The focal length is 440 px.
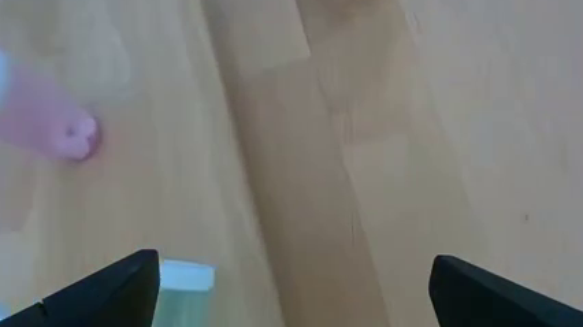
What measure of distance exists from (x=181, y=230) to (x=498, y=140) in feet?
0.48

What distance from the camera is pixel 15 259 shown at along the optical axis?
0.537 feet

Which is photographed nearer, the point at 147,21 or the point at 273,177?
the point at 147,21

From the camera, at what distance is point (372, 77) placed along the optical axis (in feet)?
0.71

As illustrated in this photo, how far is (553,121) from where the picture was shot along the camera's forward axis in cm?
20.7

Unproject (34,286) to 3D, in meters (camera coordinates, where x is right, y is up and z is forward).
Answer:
(-0.100, -0.048, 0.161)

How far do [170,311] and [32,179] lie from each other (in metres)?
0.08

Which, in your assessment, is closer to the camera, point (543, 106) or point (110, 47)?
point (110, 47)

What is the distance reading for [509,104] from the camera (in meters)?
0.21

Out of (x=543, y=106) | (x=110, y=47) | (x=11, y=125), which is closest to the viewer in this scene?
(x=11, y=125)

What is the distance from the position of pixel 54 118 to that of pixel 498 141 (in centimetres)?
18.4

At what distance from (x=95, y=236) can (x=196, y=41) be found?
8.6 centimetres

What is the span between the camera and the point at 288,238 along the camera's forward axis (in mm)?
203

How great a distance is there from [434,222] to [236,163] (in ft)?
0.31

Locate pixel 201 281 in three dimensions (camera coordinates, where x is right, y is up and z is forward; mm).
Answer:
(-32, -42, 154)

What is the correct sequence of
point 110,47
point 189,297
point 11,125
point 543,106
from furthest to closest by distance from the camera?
point 543,106 > point 110,47 > point 189,297 > point 11,125

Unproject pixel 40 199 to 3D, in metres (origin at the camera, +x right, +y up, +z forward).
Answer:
(-0.100, -0.014, 0.168)

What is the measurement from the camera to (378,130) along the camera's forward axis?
212mm

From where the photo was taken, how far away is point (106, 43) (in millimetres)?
180

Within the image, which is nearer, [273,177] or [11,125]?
[11,125]

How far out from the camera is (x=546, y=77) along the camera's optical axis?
0.21 m

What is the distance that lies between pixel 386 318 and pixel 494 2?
15.5cm

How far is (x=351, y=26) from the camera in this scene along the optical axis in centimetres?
22.4
